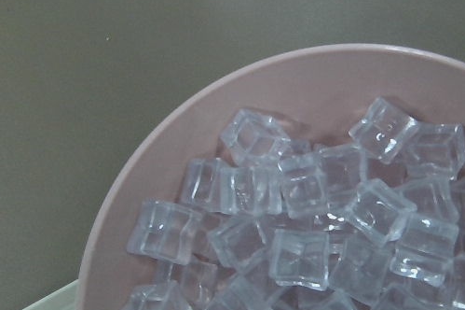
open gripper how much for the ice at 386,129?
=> Around 2.3 centimetres.
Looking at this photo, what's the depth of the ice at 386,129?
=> Around 20.4 centimetres.
